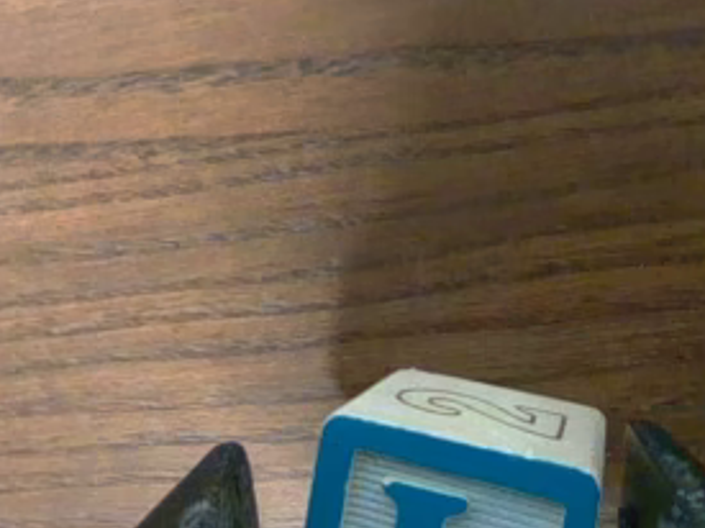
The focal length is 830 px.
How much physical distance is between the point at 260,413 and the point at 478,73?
0.059 m

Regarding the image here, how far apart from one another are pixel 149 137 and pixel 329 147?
30 millimetres

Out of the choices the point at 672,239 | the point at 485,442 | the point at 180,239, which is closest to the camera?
the point at 485,442

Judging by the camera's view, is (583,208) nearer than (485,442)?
No

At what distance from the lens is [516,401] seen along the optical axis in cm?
10.7

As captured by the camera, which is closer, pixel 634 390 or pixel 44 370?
pixel 634 390

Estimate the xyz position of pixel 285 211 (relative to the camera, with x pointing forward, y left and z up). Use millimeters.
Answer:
(124, 10, 8)

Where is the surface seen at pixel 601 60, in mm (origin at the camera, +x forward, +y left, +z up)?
(110, -34, 28)

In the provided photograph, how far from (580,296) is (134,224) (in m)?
0.069

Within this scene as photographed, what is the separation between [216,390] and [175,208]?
1.12 inches

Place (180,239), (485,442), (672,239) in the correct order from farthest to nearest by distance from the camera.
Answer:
1. (180,239)
2. (672,239)
3. (485,442)

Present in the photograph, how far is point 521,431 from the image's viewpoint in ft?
0.308

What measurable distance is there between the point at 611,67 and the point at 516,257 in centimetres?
2.9

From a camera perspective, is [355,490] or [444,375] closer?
[355,490]

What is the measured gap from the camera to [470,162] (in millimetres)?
116

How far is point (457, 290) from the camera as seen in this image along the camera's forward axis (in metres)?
0.117

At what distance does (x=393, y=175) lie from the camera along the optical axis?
11.9 cm

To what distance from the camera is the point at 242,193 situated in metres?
0.126

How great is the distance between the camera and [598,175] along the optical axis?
0.362 ft

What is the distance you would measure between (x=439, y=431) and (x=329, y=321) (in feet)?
0.123

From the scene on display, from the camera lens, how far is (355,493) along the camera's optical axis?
0.089 m

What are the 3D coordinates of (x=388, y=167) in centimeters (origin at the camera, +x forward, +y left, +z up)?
(11.9, -0.5, 1.4)

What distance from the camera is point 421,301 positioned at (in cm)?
11.8
